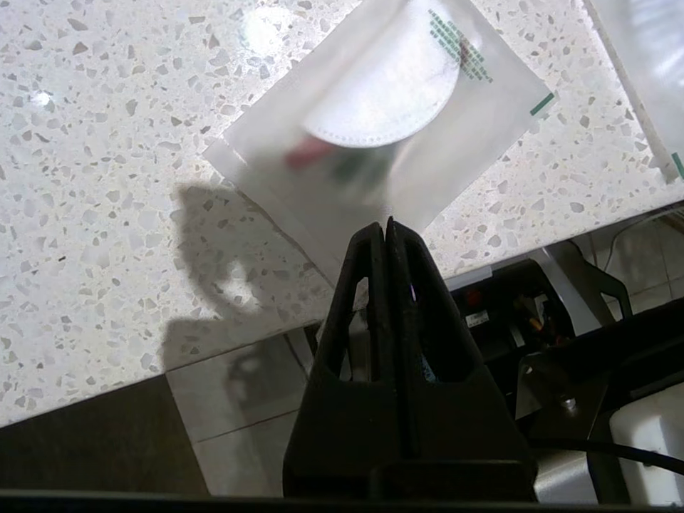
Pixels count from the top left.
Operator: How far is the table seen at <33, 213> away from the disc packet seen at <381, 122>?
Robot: About 11.7 cm.
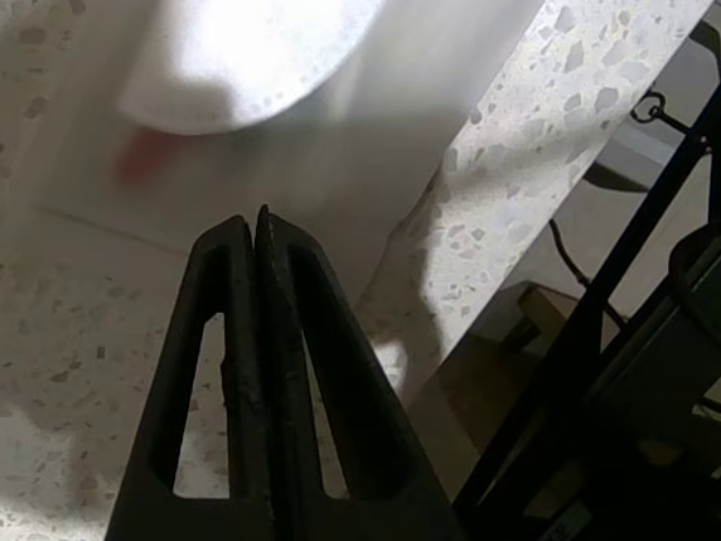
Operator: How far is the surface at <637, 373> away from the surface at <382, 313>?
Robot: About 18.3 cm.
